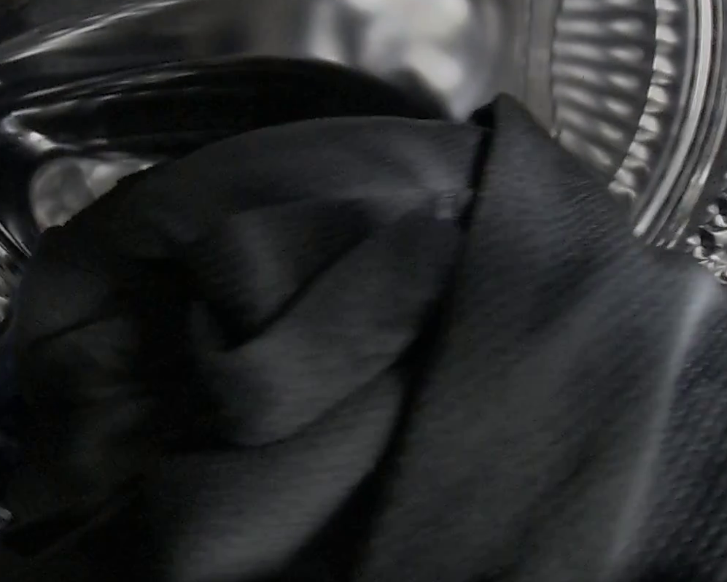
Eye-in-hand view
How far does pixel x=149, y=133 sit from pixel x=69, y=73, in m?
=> 0.049 meters
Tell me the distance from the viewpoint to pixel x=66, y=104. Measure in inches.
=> 5.3 inches
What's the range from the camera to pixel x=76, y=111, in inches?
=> 5.4 inches
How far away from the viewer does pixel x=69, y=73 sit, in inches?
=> 5.0 inches
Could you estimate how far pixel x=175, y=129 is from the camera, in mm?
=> 150 millimeters
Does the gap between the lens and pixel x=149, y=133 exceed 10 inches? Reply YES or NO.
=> NO
